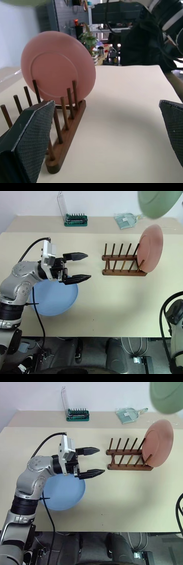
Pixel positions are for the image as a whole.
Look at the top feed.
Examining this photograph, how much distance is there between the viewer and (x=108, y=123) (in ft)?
1.11

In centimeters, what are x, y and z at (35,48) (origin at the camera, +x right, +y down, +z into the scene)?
(-12.7, -9.8, 33.8)

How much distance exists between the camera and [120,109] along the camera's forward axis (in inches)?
15.14

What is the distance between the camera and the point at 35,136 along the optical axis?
72 mm

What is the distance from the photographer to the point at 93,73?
0.37 metres

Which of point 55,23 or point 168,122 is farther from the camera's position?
point 55,23

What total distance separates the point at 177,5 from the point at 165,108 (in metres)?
0.26

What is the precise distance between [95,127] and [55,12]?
2.926 ft

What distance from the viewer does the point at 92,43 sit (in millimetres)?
1132

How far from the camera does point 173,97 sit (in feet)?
1.37

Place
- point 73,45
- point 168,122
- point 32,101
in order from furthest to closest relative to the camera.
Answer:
point 32,101, point 73,45, point 168,122

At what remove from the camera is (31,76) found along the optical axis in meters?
0.38

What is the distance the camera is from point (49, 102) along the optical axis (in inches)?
3.81

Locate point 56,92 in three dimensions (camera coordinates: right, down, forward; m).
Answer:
(-0.089, 0.002, 0.388)

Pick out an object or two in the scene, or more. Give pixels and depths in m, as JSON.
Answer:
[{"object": "rack", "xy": [59, 125], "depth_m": 0.271}, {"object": "pink plate", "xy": [58, 65], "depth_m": 0.350}]

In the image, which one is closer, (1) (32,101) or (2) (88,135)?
(2) (88,135)

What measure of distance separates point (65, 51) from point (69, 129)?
0.17m

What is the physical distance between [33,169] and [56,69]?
1.008 feet
